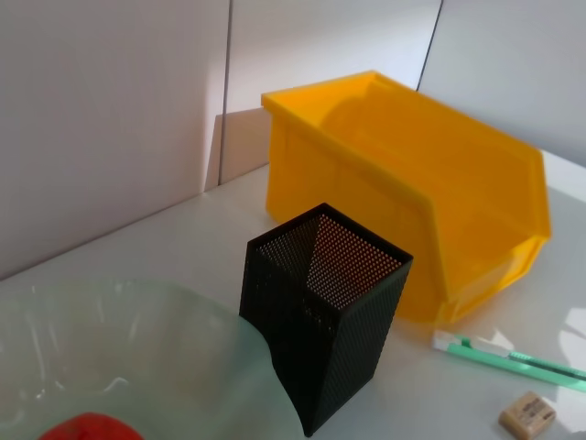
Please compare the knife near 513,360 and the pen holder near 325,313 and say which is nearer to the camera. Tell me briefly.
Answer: The pen holder.
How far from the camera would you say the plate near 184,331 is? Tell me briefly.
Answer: Depth: 35.2 centimetres.
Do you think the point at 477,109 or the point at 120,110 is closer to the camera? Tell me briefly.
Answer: The point at 120,110 is closer.
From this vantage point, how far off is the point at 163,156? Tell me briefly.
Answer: Close to 48.8 centimetres.
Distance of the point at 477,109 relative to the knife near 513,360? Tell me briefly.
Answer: Somewhere around 47.1 centimetres.
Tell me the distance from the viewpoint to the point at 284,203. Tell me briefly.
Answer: Depth: 50.4 centimetres.
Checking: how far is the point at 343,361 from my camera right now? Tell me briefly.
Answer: 32.5 centimetres or so.
